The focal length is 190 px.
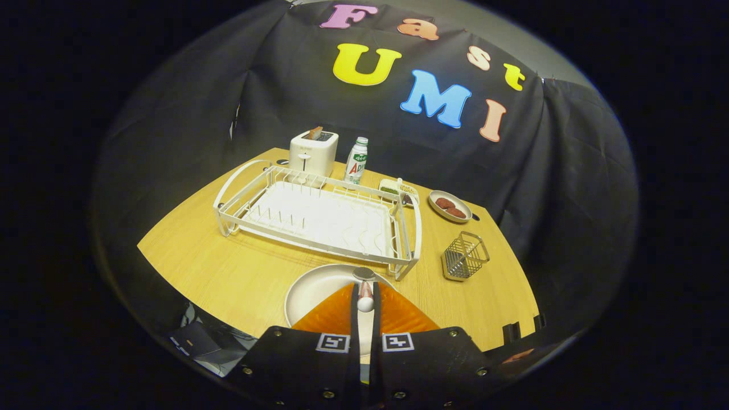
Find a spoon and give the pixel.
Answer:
(364, 281)

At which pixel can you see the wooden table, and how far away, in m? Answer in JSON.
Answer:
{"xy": [228, 273], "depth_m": 0.254}

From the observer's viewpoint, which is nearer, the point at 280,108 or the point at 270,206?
the point at 270,206

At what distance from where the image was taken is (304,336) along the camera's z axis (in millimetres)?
62

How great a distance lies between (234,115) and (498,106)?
1.413m

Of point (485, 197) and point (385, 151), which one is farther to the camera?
point (485, 197)

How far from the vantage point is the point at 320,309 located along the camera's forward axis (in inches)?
3.82

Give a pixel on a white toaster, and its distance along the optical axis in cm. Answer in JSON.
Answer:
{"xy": [314, 152], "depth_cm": 46.5}

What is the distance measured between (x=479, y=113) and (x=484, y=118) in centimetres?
4.6

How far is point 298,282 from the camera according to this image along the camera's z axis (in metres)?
0.259

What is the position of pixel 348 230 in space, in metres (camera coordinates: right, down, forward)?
(-0.047, 0.050, 0.441)

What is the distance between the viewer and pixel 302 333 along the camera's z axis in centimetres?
6.4

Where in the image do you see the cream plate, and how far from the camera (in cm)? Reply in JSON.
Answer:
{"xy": [310, 294], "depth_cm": 26.5}

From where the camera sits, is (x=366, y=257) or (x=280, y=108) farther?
(x=280, y=108)

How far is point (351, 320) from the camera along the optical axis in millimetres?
87

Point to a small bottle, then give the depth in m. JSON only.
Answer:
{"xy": [357, 160], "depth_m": 0.540}

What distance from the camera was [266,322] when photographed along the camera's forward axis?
0.207 metres

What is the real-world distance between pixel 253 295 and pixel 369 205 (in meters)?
0.410

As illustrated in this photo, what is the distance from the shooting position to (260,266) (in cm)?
29.4

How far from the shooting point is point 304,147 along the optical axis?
45.4 cm

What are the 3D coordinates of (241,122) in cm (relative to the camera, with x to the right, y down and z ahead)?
(-65.6, -53.5, 68.3)

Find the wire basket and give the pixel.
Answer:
[463, 255]

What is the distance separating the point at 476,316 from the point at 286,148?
1.031m
